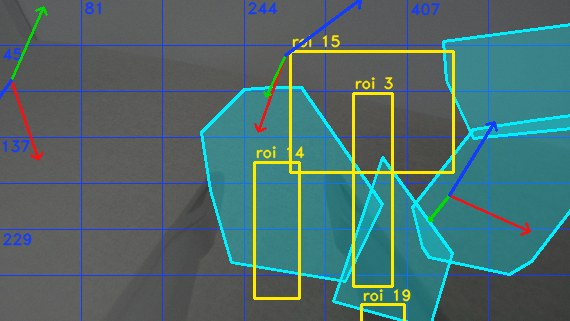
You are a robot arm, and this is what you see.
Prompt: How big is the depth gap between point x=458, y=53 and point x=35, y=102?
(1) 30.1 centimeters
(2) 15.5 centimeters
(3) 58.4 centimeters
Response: 2

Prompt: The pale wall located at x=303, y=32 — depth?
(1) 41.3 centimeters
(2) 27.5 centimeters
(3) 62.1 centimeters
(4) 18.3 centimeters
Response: 1

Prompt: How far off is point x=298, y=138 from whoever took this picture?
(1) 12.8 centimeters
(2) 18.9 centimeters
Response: 2

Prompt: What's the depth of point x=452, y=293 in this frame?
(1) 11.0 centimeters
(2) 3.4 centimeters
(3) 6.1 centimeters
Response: 1

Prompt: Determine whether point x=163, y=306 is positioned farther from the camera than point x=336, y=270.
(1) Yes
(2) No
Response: 2

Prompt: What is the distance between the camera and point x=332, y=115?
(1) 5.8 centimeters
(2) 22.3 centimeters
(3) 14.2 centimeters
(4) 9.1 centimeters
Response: 2

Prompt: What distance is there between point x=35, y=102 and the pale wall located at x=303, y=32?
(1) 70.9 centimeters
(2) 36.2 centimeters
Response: 2

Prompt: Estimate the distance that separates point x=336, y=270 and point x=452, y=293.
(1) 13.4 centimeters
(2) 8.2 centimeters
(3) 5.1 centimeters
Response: 3

